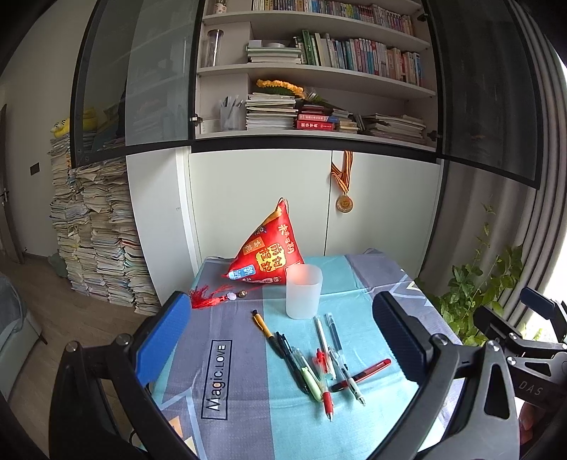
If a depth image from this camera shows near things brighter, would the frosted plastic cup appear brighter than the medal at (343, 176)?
yes

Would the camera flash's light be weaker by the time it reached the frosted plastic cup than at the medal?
no

